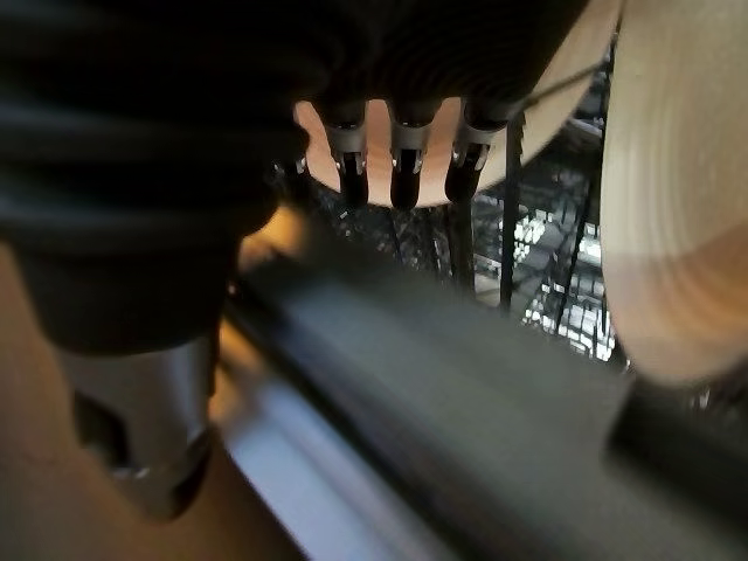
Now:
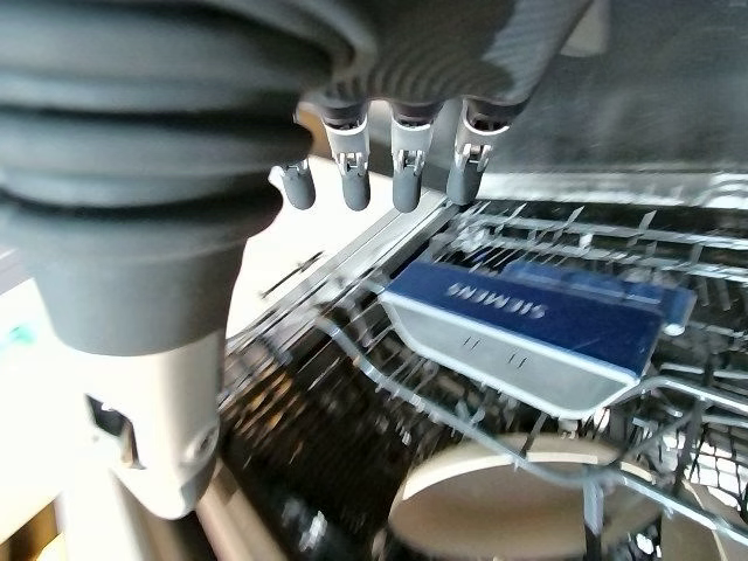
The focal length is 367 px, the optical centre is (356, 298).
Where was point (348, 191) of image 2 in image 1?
moved
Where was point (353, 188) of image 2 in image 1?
moved
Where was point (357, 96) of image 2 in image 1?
on the gripper
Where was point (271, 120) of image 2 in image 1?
on the gripper
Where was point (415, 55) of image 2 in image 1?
on the gripper
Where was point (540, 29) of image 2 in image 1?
moved
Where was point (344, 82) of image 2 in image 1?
on the gripper
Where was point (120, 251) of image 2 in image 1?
moved
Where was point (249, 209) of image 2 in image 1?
on the gripper
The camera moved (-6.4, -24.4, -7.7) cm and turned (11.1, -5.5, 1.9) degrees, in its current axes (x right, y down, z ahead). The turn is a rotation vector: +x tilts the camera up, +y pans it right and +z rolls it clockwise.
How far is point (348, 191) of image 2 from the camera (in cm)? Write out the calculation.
Same point in image 1: it moved, so can't triangulate
Depth ≈ 18.1 cm
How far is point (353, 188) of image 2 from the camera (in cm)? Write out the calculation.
Same point in image 1: it moved, so can't triangulate
Depth ≈ 18.0 cm
